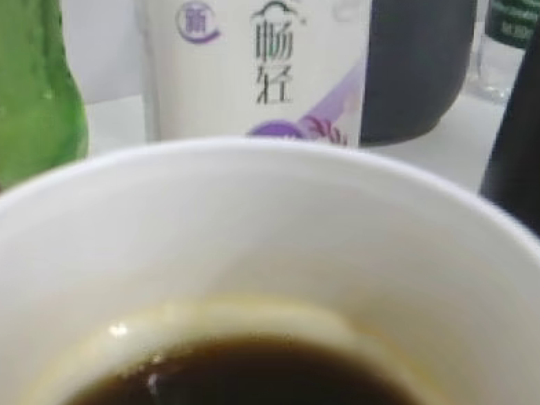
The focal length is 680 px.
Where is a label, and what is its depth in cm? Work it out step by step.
Position in the image: (258, 57)
Endpoints: (148, 61), (365, 61)
Size in pixels = 365 - 148 = 217 px
True size ≈ 5.4 cm
Depth = focal length · true size / size in pixels = 680 · 5.4 / 217 = 16.9 cm
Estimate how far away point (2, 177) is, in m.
0.228
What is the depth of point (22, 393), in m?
0.093
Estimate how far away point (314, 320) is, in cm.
10.9
